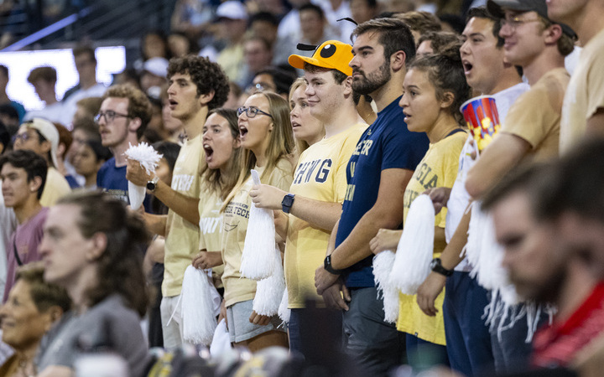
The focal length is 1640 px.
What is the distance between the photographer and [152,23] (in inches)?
1038

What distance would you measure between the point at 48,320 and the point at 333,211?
1885 mm

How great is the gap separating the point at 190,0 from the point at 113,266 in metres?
19.4

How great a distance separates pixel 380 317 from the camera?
7930 millimetres

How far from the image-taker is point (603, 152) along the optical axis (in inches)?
129

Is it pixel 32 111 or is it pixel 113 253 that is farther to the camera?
pixel 32 111

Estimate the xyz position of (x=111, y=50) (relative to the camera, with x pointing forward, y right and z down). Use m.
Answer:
(23.81, -2.78, -2.01)

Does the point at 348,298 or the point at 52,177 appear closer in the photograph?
the point at 348,298

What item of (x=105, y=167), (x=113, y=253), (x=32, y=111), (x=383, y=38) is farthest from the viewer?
(x=32, y=111)

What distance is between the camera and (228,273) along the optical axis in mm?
9703

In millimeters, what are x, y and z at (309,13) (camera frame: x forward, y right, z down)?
(17641, 86, -1885)

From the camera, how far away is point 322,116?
30.0ft

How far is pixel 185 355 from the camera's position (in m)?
5.13

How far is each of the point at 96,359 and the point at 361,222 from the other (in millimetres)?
3640

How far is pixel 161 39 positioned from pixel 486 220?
15.4 metres

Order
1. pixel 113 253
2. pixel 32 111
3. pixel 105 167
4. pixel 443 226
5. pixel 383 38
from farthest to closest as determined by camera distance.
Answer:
pixel 32 111 > pixel 105 167 > pixel 383 38 > pixel 443 226 > pixel 113 253

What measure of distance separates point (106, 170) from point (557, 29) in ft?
23.1

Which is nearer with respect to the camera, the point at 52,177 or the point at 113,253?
the point at 113,253

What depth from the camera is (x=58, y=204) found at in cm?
628

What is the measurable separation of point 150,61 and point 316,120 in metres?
11.1

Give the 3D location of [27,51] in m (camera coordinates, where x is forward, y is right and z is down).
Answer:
(23.34, -3.92, -1.96)

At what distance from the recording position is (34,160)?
41.6ft

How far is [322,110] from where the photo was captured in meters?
9.10
